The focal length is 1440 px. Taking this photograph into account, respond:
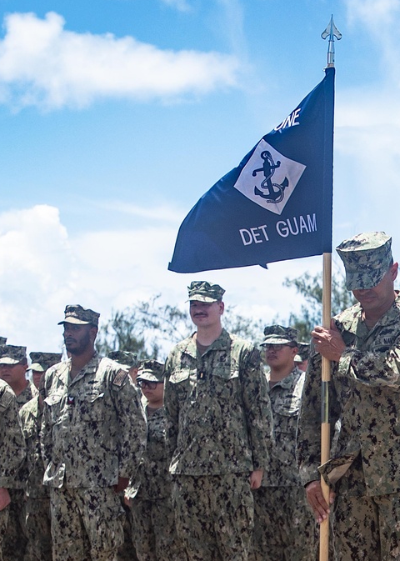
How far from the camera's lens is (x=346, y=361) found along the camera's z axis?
6.57 meters

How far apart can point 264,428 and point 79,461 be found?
54.7 inches

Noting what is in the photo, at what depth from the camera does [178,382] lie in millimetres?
10960

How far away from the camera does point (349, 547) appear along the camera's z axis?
6584 millimetres

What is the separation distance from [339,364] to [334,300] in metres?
26.3

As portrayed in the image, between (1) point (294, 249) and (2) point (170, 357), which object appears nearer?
(1) point (294, 249)

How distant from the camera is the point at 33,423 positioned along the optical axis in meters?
13.1

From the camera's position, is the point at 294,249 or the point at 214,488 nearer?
the point at 294,249

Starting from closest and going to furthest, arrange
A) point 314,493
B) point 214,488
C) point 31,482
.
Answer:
point 314,493 → point 214,488 → point 31,482

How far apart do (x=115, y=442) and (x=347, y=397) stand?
433 centimetres

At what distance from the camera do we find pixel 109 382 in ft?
35.5

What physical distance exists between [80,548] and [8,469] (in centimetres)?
95

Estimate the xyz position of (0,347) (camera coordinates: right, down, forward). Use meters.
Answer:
(-1.88, 0.63, 13.59)

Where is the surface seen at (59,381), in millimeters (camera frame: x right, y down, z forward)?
(-1078, 775, 11090)

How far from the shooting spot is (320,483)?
645 centimetres

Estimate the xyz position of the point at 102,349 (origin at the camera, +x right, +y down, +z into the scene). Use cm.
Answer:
(-278, 197, 4106)

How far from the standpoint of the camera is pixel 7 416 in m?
11.4

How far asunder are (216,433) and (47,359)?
4328 mm

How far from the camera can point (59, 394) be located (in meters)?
11.0

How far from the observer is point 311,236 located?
21.4 feet

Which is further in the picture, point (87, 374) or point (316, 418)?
point (87, 374)

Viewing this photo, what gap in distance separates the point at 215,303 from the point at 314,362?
4.18m

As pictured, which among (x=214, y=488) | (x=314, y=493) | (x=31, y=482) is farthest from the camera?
(x=31, y=482)
